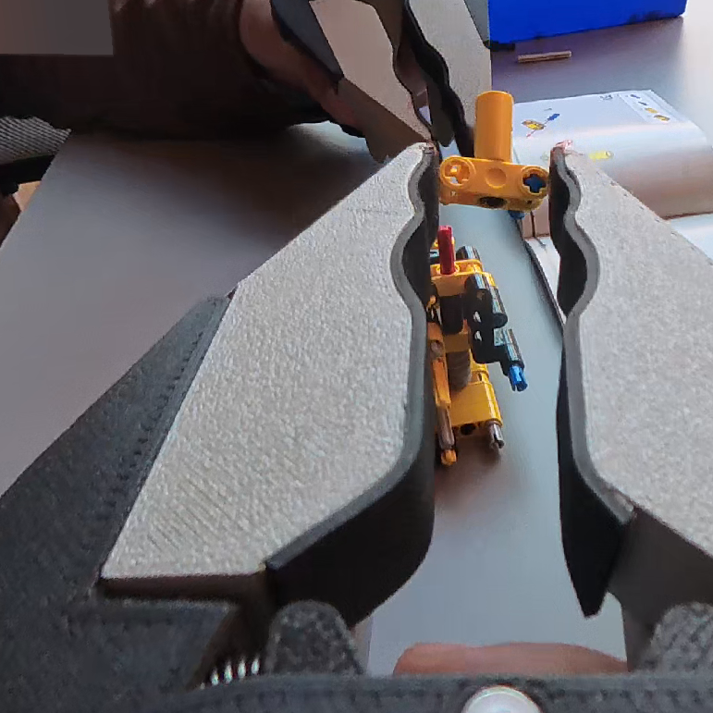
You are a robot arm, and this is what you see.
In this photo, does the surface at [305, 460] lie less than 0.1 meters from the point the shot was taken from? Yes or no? yes
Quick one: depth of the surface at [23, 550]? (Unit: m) 0.076 meters
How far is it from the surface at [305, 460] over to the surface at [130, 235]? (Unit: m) 0.325 meters
